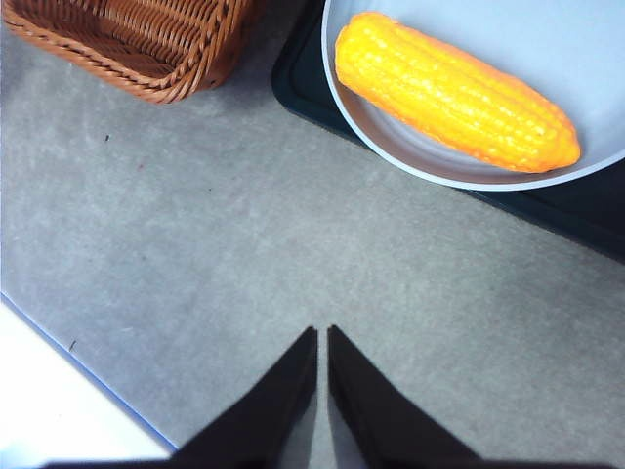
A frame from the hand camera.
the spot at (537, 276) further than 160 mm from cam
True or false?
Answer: True.
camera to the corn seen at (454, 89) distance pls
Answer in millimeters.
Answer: 213 mm.
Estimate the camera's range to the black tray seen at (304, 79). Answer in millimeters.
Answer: 287 mm.
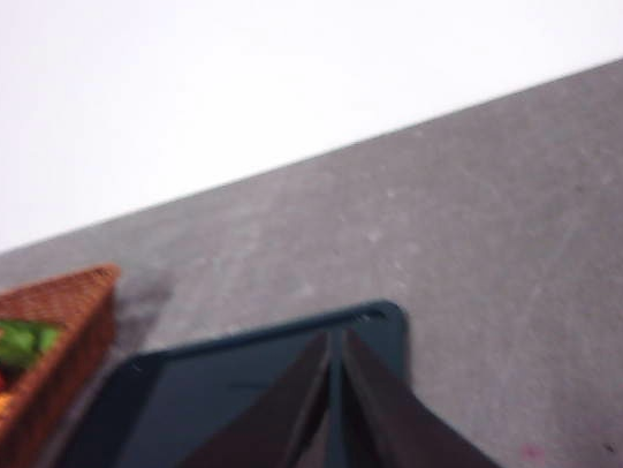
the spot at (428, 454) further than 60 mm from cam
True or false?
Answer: True.
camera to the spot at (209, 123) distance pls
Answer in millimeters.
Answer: 776 mm.
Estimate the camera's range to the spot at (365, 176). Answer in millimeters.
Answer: 631 mm.
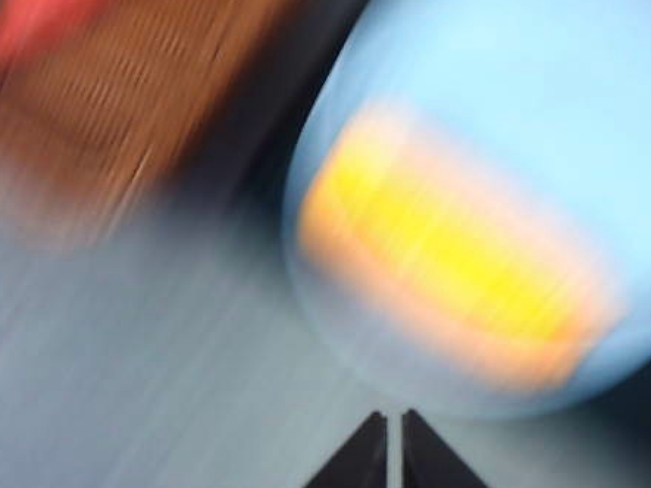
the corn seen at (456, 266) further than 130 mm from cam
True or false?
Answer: True.
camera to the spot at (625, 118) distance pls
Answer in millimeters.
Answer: 301 mm.
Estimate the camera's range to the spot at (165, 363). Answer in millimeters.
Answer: 319 mm.
